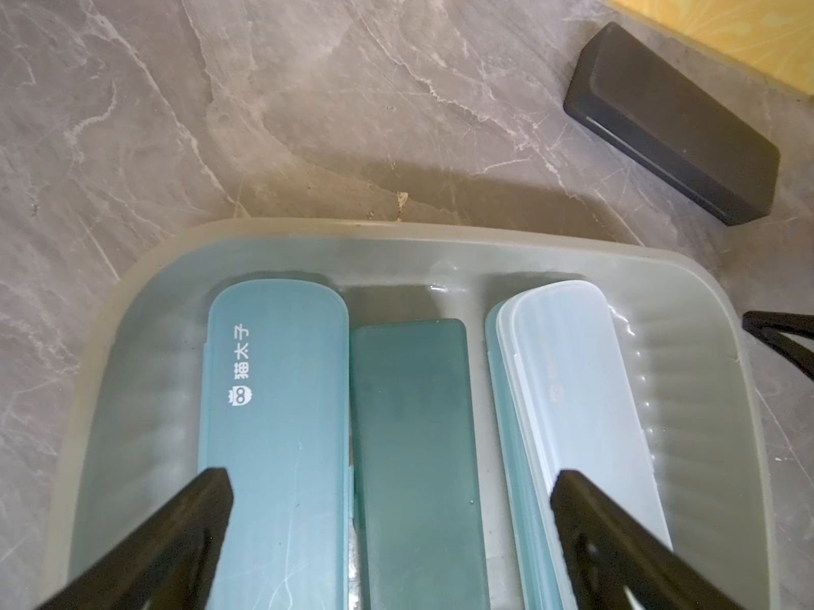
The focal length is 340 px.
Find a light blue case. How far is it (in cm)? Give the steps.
Pixel: (275, 405)
Endpoints: (199, 444), (348, 444)
Span in the image = 348 - 199 = 149 px
True span ≈ 7.5 cm
Depth = focal length · true span / span in the image = 340 · 7.5 / 149 = 17.1 cm
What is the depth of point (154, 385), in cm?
16.9
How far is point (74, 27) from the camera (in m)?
0.20
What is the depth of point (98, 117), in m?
0.20
